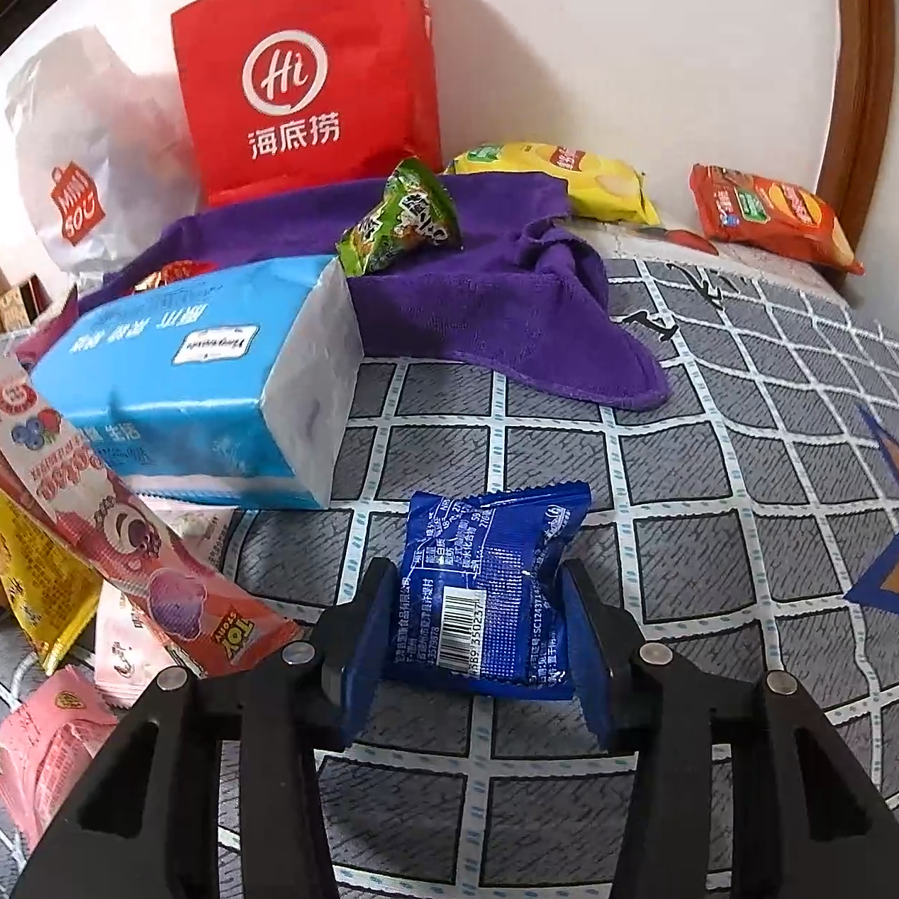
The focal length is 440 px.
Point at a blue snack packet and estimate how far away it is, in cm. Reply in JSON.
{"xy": [482, 625], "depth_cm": 10.1}
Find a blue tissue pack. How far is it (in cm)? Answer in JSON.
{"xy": [210, 388], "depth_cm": 9.9}
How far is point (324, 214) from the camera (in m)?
0.31
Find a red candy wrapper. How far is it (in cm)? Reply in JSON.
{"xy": [123, 539], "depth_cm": 7.8}
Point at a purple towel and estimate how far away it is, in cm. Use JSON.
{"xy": [517, 302], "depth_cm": 16.3}
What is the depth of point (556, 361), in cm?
16.8
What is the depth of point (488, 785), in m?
0.09
